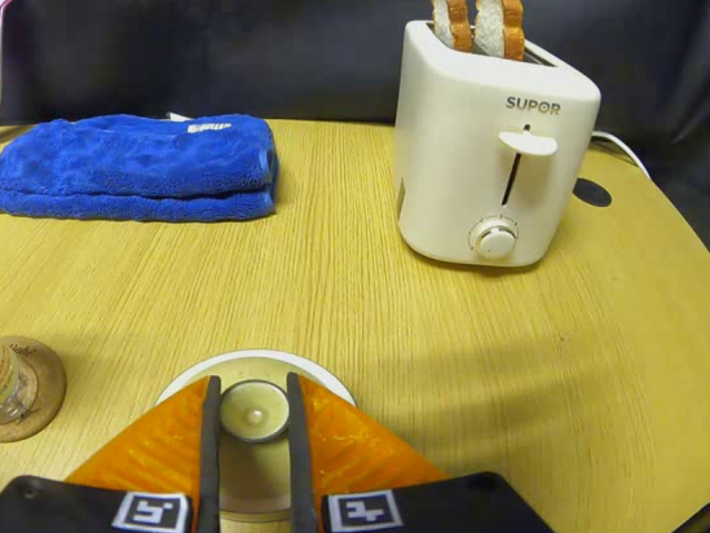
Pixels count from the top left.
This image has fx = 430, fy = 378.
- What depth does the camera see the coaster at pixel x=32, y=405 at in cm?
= 17.9
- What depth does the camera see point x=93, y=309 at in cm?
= 25.5
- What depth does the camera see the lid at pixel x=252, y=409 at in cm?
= 13.4
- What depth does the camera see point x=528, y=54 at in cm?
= 28.8
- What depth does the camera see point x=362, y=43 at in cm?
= 42.4
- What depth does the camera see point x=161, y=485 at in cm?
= 8.0
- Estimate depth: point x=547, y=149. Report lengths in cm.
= 22.2
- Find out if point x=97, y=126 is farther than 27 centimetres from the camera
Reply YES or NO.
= YES.
